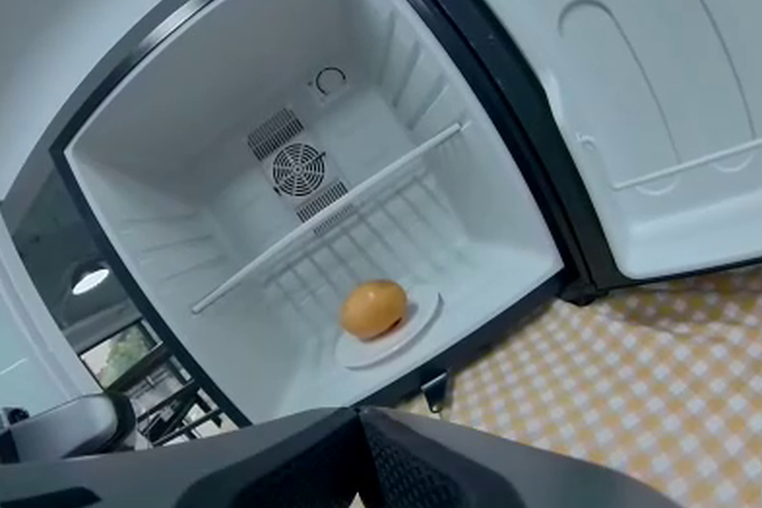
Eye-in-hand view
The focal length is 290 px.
How wide do my fingers need to spread to hold the food? Answer: around 0.085 m
I'm trying to tell which is farther from the camera, the food or the fridge. Answer: the food
